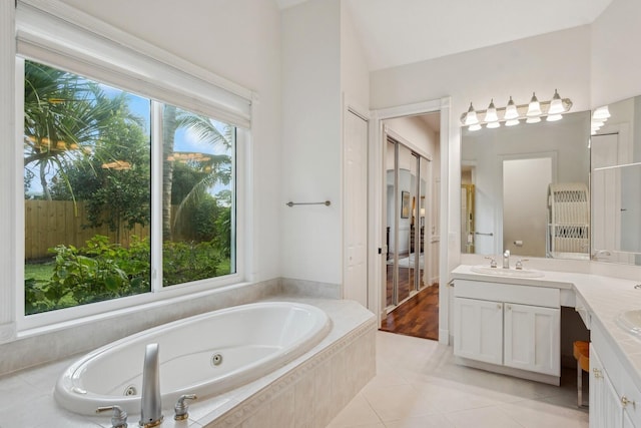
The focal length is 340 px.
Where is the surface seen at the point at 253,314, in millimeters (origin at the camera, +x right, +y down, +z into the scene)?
(-490, 736, 2498)

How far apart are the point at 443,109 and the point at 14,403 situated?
349 centimetres

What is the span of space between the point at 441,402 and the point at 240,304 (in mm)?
1608

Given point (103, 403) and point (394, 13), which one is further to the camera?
point (394, 13)

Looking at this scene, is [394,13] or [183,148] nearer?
[183,148]

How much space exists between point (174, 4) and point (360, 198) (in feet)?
7.09

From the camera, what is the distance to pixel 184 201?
2.46 m

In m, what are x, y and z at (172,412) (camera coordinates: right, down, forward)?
(-0.54, 0.72, 1.24)

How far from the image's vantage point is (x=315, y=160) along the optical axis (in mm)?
3068

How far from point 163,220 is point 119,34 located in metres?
1.12

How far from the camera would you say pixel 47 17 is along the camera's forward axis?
1638 mm

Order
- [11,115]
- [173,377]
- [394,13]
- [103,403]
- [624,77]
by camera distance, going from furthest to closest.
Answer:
[394,13], [624,77], [173,377], [11,115], [103,403]

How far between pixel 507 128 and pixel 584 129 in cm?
55

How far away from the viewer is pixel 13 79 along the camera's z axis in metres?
1.52

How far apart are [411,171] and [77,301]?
422 cm

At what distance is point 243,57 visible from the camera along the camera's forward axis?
2.80 meters

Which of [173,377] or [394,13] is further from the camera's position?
[394,13]

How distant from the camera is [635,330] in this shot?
4.09 feet

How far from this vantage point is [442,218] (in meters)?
3.26

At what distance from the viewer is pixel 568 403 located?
226cm

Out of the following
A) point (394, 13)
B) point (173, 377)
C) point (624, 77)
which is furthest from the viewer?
point (394, 13)

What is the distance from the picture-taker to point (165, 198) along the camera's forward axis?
7.61 feet

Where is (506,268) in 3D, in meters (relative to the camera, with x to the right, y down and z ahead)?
(1.59, 0.46, 2.90)
